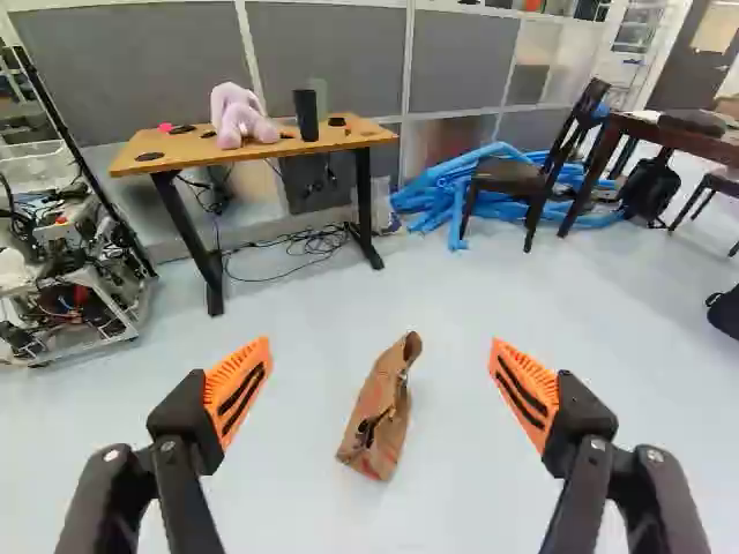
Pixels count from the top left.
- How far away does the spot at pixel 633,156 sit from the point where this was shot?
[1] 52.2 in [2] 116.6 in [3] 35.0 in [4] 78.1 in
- 2
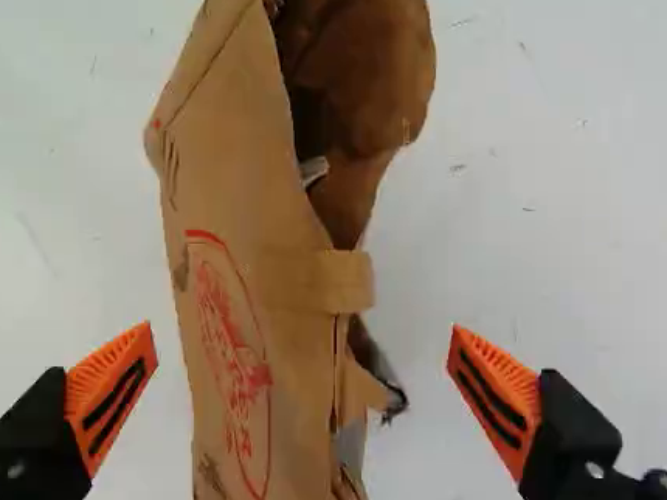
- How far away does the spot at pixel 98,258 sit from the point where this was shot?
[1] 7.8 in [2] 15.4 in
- 2
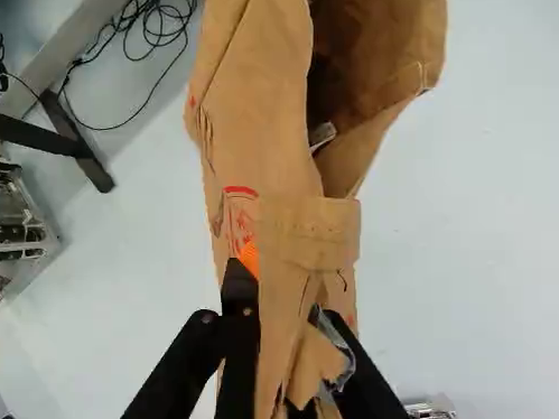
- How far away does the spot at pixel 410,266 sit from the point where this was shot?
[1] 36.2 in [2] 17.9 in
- 1
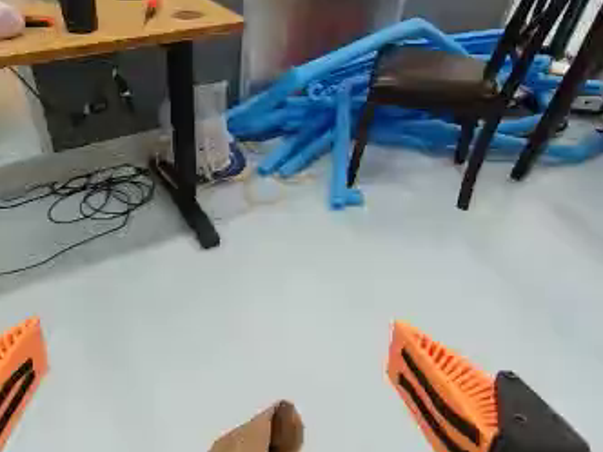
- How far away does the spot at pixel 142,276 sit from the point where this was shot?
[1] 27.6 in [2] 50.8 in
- 2
